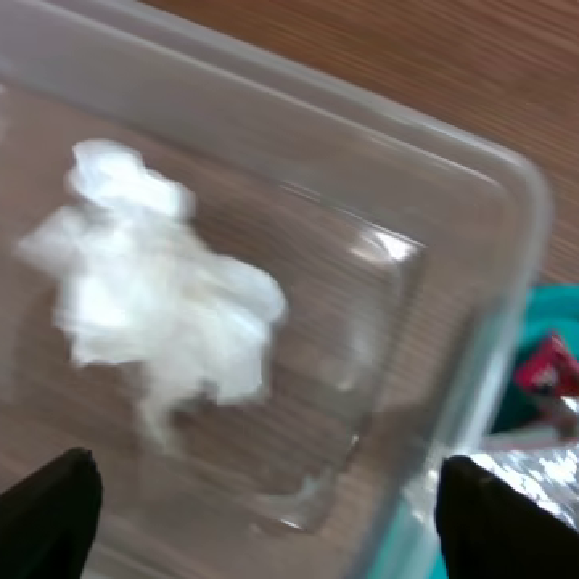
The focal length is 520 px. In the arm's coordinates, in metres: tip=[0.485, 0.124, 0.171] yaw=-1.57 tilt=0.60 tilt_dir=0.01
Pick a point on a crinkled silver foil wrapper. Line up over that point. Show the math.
Crinkled silver foil wrapper: pixel (574, 475)
Where the gripper would land: (271, 405)
Gap right in the picture ≈ 0.130 m
Gap up in the picture ≈ -0.026 m
Picture right, in the arm's axes = (cos(yaw), sin(yaw)) = (cos(-1.57), sin(-1.57)) = (0.001, -1.000)
Picture up, in the arm's axes = (-sin(yaw), cos(yaw)) = (1.000, 0.001)
Move = gap right × picture right + gap up × picture up = 0.130 × (0.001, -1.000) + (-0.026) × (1.000, 0.001) = (-0.026, -0.130) m
Target = tip + move = (0.485, 0.124) + (-0.026, -0.130) = (0.459, -0.006) m
Distance to move = √((-0.026)² + (-0.130)²) = 0.133 m
Lined up before moving (within 0.02 m)? 0.133 ≥ 0.02, so no
